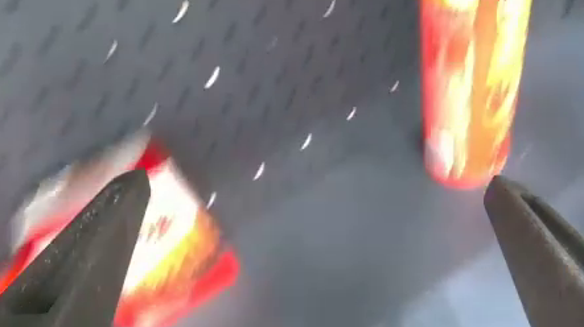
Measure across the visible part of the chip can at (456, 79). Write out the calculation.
Physical size ≈ 6.5 cm
Edges: (422, 79), (519, 79)
Size in the image = 519 - 422 = 97 px
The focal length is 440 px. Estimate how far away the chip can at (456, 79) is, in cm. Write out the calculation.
Distance from the camera = focal length * physical size / size in the image = 440 * 6.5 / 97 = 29.5 cm
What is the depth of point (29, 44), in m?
0.24
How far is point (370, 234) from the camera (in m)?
0.37
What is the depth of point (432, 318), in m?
0.31
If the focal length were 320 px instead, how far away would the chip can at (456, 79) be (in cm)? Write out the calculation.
Distance from the camera = focal length * physical size / size in the image = 320 * 6.5 / 97 = 21.4 cm
